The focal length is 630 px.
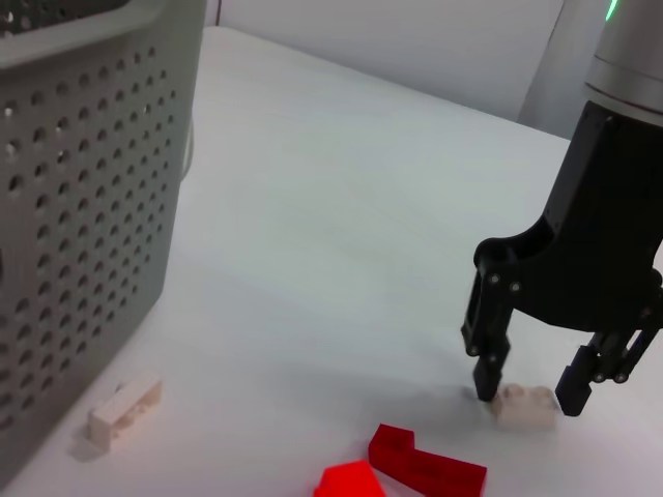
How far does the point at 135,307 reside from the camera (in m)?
0.28

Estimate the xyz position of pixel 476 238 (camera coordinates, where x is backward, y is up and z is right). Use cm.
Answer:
(-47.5, 1.1, 11.4)

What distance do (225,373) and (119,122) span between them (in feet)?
0.44

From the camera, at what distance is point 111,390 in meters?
0.27

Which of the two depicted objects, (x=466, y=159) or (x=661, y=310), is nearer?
(x=661, y=310)

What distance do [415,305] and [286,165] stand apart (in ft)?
0.60

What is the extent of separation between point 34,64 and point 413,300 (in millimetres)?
274

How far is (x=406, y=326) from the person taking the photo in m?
0.36

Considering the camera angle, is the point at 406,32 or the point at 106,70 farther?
the point at 406,32

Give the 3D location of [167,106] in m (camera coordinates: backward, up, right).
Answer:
(-0.242, 0.056, -0.060)

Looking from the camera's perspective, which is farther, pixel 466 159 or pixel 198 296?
pixel 466 159

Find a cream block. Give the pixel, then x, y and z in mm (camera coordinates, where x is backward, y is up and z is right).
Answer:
[524,405], at (-314, -75, 99)

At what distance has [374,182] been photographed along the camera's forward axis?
0.52 m

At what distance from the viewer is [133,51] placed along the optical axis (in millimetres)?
201

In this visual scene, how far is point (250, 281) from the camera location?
0.36 meters

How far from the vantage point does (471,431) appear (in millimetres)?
304

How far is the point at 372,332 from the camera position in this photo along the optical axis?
0.35 m

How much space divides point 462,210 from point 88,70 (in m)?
0.38
